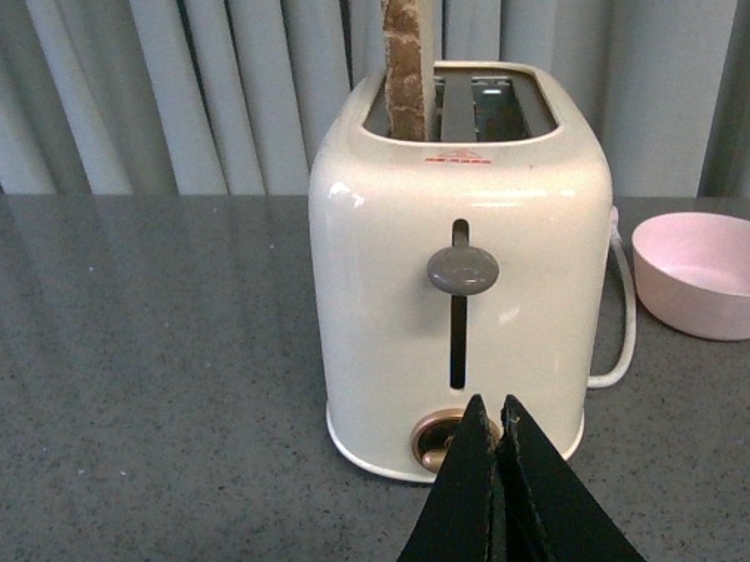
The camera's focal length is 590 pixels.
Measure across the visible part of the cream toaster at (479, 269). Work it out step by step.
Real size ≈ 12.1 cm
Edge pixels: (314, 278), (606, 263)
Size in the image = √((606 − 314)² + (278 − 263)²) = 292 px
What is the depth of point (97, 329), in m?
0.418
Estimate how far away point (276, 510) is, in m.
0.285
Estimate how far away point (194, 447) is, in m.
0.321
